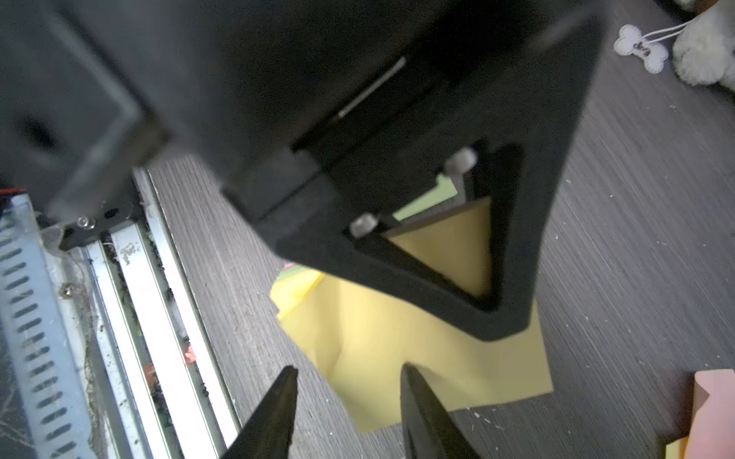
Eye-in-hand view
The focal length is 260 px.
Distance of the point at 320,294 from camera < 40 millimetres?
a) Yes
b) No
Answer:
b
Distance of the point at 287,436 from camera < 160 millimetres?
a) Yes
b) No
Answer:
a
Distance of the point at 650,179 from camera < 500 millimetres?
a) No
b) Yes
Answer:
b
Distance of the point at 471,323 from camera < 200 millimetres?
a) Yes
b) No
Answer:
a
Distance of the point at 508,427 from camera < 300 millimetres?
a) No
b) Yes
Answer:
b
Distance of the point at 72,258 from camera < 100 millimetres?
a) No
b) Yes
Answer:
a
